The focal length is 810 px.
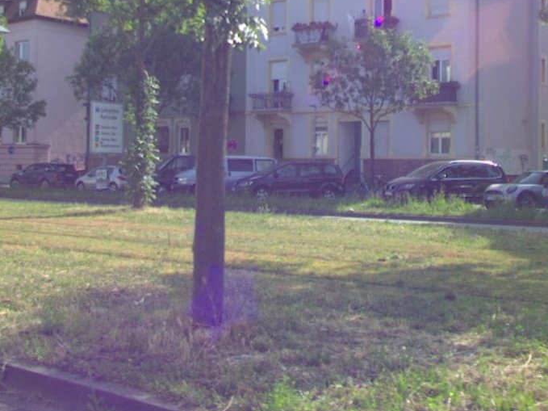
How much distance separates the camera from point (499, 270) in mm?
10188

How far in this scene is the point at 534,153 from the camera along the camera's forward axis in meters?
42.7

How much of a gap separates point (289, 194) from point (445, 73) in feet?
47.3

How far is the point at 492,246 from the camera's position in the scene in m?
13.6

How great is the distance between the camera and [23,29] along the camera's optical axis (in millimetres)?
59571

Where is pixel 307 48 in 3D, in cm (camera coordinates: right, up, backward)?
(179, 812, -4248)

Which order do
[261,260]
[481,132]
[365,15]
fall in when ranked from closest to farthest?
1. [261,260]
2. [481,132]
3. [365,15]

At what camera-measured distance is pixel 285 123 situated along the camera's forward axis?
4454 cm

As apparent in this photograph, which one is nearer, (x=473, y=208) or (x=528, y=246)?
(x=528, y=246)

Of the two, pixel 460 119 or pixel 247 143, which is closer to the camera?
pixel 460 119

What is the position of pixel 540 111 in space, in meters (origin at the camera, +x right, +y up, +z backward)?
(14.07, 4.84, -42.57)

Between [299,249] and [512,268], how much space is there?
3.45 meters

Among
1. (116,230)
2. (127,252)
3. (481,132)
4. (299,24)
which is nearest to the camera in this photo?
(127,252)

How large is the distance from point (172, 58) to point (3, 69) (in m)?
14.8

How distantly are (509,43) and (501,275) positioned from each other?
32.8 m

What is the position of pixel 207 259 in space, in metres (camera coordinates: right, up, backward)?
(-0.93, -0.72, -11.33)

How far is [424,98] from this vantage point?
3031 centimetres

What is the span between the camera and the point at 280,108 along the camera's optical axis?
45.3 m

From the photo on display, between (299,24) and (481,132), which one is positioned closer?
(481,132)

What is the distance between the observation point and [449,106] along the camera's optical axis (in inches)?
1484

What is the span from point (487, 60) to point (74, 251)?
2966cm

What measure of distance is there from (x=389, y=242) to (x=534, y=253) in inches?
107

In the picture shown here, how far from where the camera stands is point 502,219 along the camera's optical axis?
948 inches
